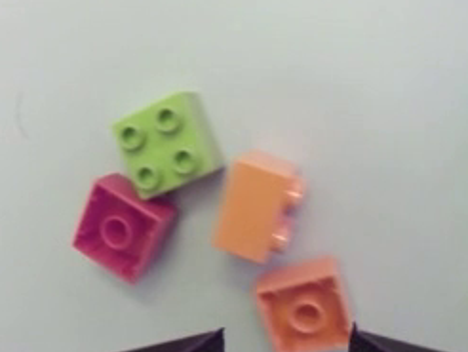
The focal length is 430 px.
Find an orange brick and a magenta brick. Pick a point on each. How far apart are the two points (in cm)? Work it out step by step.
Orange brick: at (299, 293), depth ≈ 15.8 cm
Magenta brick: at (126, 221), depth ≈ 15.6 cm
Offset across the image ≈ 7.0 cm
Depth offset = 15.8 - 15.6 = 0.2 cm
Total distance = sqrt(offset across the image^2 + depth offset^2) = sqrt(7.0^2 + 0.2^2) = 7.0 cm
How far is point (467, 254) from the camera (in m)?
0.167
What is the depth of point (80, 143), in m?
0.174
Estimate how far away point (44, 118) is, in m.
0.173
